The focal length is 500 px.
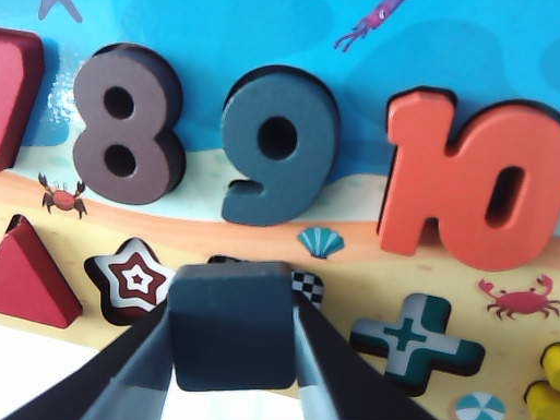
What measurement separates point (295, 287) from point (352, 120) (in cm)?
4.9

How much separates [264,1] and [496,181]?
0.221 feet

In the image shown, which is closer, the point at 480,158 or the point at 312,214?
the point at 480,158

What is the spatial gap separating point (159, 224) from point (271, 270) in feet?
0.124

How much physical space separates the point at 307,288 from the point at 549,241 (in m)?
0.061

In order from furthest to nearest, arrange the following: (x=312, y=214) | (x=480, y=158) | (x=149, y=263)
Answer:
(x=149, y=263) > (x=312, y=214) > (x=480, y=158)

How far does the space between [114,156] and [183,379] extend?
2.40 inches

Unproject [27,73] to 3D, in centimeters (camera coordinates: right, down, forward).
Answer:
(-6.4, -3.5, 12.6)

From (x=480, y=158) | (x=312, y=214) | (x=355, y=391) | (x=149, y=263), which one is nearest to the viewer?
(x=355, y=391)

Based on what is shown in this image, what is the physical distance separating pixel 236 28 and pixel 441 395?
4.55 inches

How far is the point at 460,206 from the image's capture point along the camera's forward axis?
11.4 centimetres

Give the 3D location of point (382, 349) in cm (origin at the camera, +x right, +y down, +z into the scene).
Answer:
(3.0, 4.1, 14.7)

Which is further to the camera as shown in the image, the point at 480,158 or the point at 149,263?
the point at 149,263

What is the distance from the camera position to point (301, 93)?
112mm

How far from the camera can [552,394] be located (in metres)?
0.134

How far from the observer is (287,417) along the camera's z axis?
157mm

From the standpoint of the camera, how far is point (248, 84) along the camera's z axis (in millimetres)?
114

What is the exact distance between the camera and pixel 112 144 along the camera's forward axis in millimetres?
126

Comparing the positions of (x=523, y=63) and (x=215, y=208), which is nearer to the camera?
(x=523, y=63)

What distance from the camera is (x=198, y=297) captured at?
123 millimetres

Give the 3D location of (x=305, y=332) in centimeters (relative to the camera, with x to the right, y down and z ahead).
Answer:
(0.6, 2.8, 11.1)

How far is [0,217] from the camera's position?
5.99 inches

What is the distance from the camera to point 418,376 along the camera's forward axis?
0.484 ft
